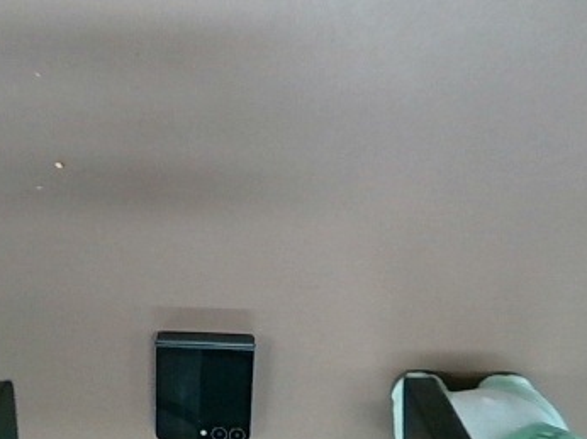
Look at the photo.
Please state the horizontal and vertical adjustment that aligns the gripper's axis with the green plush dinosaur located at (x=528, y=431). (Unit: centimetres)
right 16.7; down 12.0
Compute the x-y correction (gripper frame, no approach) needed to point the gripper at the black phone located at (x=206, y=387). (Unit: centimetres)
left 2.1; down 14.7
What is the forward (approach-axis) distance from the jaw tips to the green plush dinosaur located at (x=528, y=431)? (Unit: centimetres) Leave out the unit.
18.7
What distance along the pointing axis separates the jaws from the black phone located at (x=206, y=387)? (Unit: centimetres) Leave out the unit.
29.7
